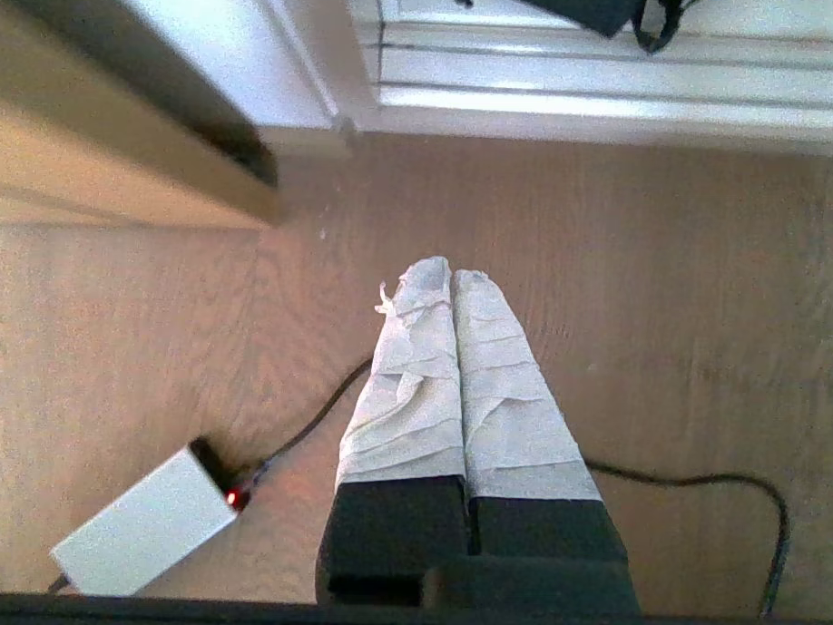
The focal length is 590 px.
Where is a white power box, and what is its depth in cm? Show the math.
Pixel: (143, 525)
Edge pixels: (73, 586), (230, 468)
Apparent span = √((230 − 73)² + (586 − 468)²) = 196 px
Actual span ≈ 22.0 cm
Depth = focal length × actual span / apparent span = 590 × 22.0 / 196 = 66.2 cm
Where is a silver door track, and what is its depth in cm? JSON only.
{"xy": [624, 71], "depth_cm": 62.8}
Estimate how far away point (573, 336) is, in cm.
69.8
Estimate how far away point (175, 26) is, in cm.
42.6
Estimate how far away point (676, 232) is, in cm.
69.4
